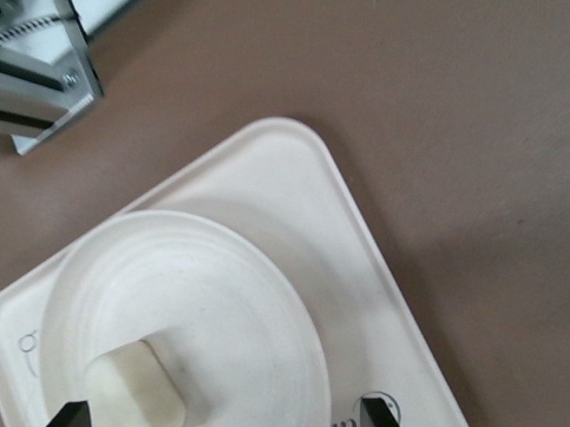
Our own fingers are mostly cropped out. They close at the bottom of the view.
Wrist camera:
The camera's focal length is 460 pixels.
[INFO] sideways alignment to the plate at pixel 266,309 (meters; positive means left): -0.017
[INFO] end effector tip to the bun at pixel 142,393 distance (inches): 4.8
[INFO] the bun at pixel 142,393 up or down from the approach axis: down
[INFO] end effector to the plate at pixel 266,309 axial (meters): 0.096
